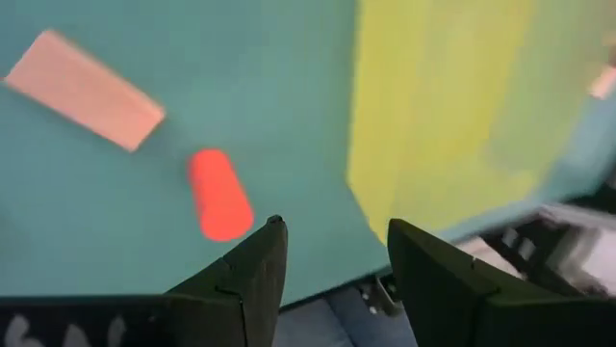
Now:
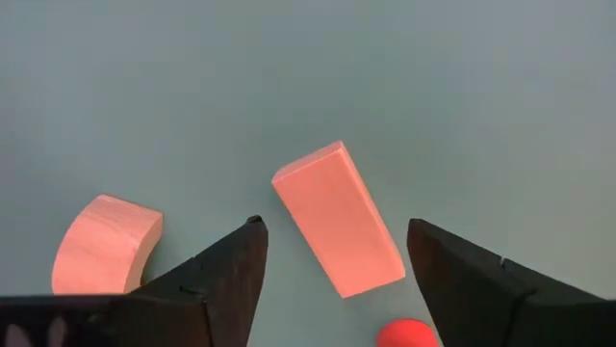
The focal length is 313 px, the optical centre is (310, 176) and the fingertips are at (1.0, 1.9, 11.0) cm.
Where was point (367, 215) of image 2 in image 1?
[100, 78]
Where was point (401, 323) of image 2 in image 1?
[200, 154]
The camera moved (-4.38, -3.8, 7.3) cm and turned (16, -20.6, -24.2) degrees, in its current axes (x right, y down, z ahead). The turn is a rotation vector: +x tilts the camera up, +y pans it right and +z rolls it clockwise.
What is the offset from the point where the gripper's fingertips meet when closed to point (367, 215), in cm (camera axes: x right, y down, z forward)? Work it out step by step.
In image 1: (100, 78)
Lens distortion: small
With the camera's turn undone = (100, 78) rotated by (-16, 20.6, 24.2) degrees = (271, 132)
Parallax in x = 271 - 367 = -96 px
Pixels from centre = 271 - 310 = -39 px
Depth = (focal length * move right - pixels from centre * move ahead) / parallax = (313 * (-4.38) - (-39) * 7.3) / (-96) = (-1370.94 - (-284.7)) / (-96) = -1086.24 / (-96) = 11.3 cm
Right of the camera = (x - centre x) * depth / focal length = (367 - 310) * 11.3 / 313 = 2.1 cm
Down from the camera = (y - centre y) * depth / focal length = (215 - 176) * 11.3 / 313 = 1.4 cm
From the fingertips = (right, down, depth) - fingertips = (2.1, 1.4, 11.3) - (1.0, 1.9, 11.0) = (1.1, -0.5, 0.3) cm
If I closed now, would that point be between the fingertips? yes
